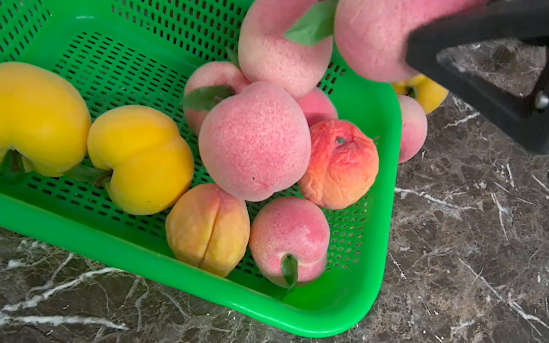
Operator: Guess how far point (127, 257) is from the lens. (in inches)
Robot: Roughly 7.8 in.
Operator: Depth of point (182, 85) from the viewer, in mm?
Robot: Roughly 373 mm.
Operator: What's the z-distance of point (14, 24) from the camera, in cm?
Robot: Roughly 30.1 cm.
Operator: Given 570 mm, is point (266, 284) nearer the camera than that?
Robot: Yes.
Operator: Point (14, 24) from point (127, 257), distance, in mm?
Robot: Roughly 234 mm.
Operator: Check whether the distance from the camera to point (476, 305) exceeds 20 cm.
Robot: Yes.
